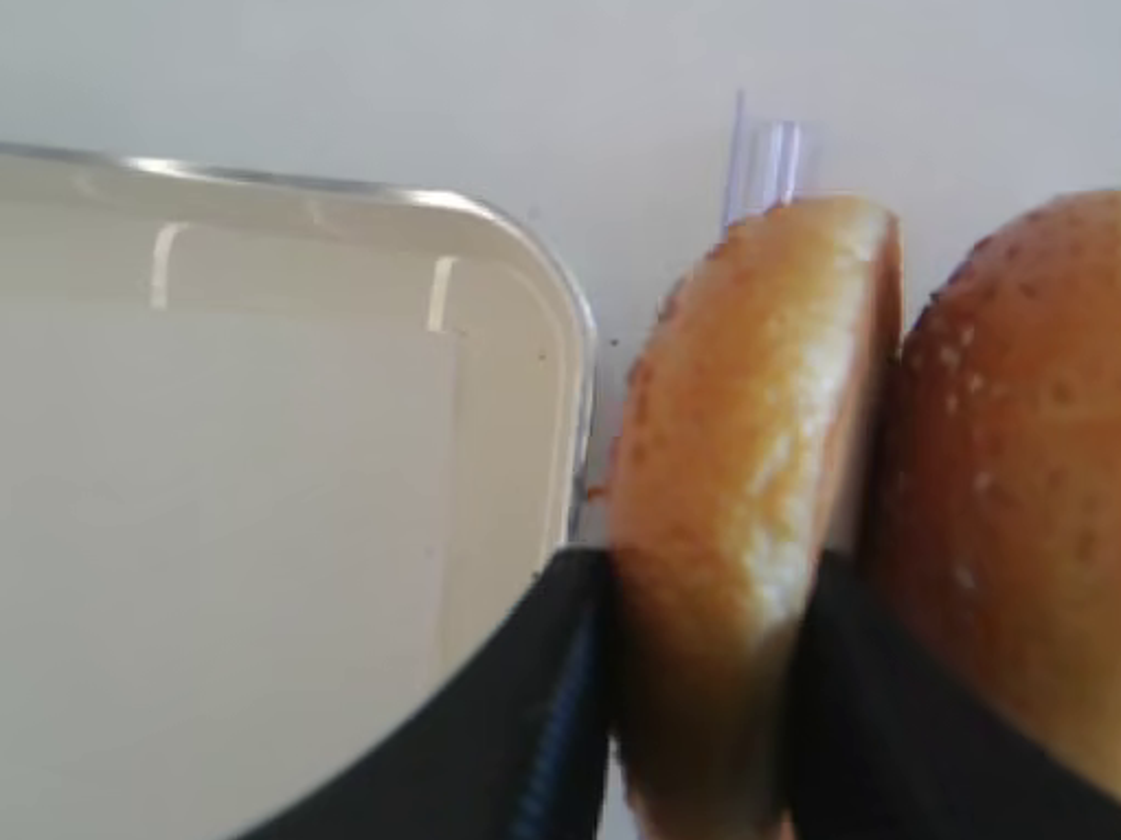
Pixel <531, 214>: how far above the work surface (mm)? 0 millimeters
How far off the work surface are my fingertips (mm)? 85 millimeters
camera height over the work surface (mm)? 204 millimeters
